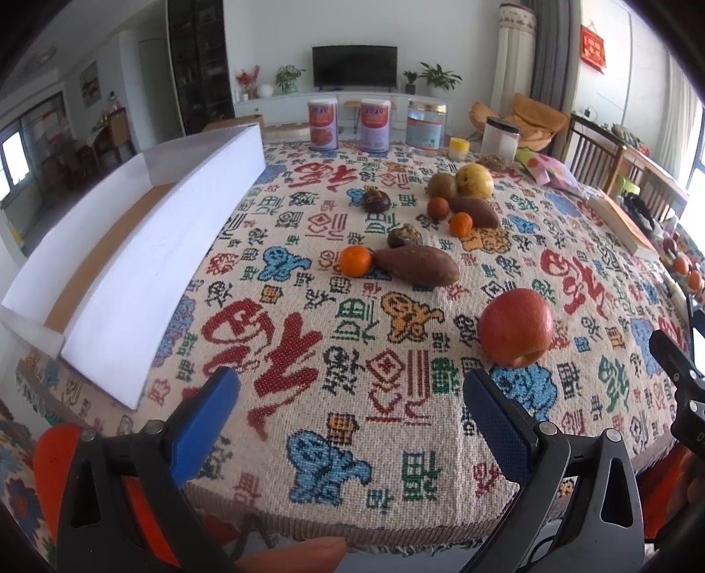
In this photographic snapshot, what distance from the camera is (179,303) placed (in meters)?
0.258

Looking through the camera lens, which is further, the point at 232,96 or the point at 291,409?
the point at 232,96

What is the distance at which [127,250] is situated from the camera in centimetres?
17.3

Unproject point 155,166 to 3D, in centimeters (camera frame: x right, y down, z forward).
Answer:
(-43.6, -28.2, 45.1)

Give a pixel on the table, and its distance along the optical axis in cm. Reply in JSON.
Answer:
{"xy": [273, 388], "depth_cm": 20.0}

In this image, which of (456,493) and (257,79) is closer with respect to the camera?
(456,493)

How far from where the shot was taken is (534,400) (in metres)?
0.180

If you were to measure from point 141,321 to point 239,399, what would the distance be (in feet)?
0.392

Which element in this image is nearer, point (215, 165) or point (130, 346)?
point (130, 346)

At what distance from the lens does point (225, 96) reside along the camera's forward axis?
7.354 feet

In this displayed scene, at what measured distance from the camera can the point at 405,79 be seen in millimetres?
2108

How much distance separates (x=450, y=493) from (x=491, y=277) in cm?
22.7

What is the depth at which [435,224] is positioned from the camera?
34.8 centimetres

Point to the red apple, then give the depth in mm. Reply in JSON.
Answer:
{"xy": [516, 327], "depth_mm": 171}

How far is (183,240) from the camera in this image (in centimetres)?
26.0

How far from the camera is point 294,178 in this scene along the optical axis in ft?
1.464

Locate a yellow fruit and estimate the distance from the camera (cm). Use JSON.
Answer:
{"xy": [474, 181], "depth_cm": 35.3}

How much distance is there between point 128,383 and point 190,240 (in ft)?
0.569

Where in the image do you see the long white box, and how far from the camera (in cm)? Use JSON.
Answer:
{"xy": [146, 247], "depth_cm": 19.8}

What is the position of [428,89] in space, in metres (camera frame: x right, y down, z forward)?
(0.806, -2.051, 2.109)

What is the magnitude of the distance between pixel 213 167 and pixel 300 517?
0.381 meters
